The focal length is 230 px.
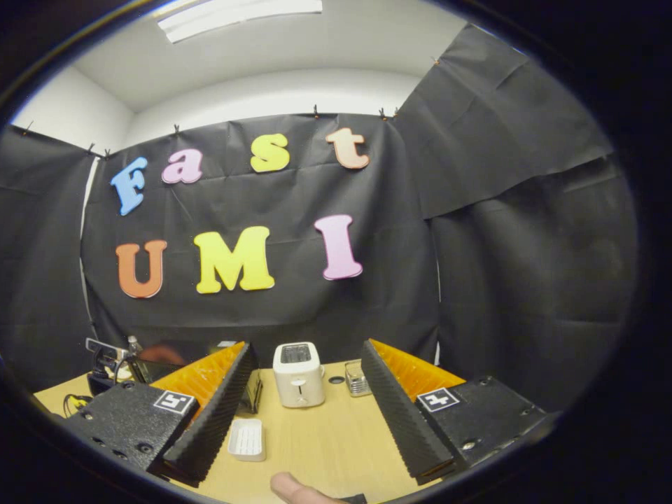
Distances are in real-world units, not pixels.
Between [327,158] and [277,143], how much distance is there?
0.278 metres

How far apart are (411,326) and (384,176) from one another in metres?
0.856

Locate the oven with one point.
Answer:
(155, 368)

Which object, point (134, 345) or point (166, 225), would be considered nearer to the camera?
point (134, 345)

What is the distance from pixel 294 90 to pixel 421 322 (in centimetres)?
198.3

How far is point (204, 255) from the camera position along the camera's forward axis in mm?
914

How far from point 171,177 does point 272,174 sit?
55.6cm

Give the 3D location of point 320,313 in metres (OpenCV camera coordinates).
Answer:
(-0.061, 0.307, 0.966)

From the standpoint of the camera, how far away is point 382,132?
112.4 cm

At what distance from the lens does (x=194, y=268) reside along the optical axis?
35.02 inches

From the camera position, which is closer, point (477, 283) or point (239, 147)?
point (477, 283)

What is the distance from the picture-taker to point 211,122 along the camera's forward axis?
1.075 m

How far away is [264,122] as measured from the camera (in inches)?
40.54

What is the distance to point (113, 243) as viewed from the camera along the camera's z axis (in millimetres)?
782

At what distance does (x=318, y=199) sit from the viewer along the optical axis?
1.040 m

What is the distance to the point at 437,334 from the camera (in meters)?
1.017

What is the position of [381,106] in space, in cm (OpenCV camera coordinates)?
(38.5, -118.9, 129.2)

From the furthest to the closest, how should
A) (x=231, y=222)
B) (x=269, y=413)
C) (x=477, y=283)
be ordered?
(x=231, y=222) > (x=477, y=283) > (x=269, y=413)
